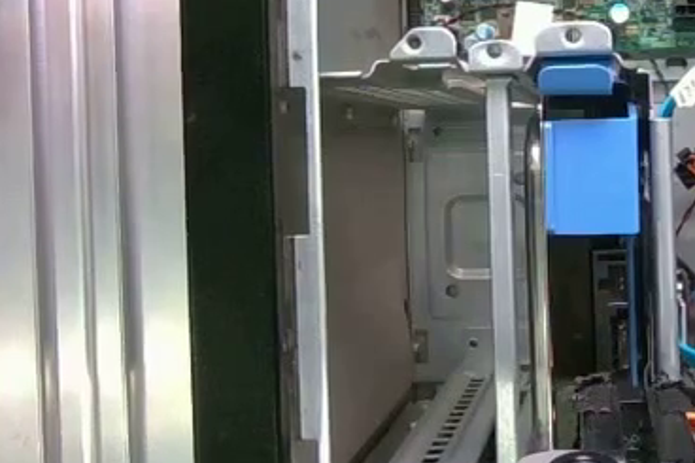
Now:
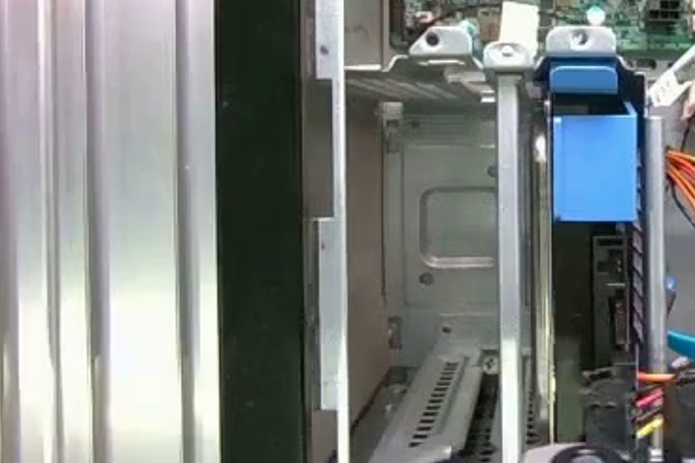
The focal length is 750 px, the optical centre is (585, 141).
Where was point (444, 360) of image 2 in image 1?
[470, 376]
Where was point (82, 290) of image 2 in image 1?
[116, 303]
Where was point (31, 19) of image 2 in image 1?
[64, 37]
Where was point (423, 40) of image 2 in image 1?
[405, 43]
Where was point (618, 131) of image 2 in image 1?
[616, 135]
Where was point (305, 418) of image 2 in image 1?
[281, 448]
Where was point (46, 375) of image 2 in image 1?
[84, 387]
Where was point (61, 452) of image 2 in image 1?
out of view
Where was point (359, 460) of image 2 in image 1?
out of view
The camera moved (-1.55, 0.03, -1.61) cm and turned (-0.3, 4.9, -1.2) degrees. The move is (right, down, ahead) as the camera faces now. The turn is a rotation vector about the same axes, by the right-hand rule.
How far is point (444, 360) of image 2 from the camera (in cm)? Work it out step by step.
Same point in image 1: (470, 376)
Lens distortion: small
With the camera's turn undone = (470, 376) rotated by (0.3, -4.9, 1.2) degrees = (399, 373)
Shift in x = 399 − 444 = -45 px
Pixels from centre = 399 − 585 = -186 px
Depth = (focal length × move right − pixels from centre × move ahead) / shift = (750 × (-1.55) − (-186) × (-1.61)) / (-45) = (-1162.5 − 299.46) / (-45) = -1461.96 / (-45) = 32.5 cm
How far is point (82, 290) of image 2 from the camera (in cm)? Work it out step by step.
Same point in image 1: (116, 303)
Lens distortion: too large to triangulate
Depth by eye ≈ 33.1 cm
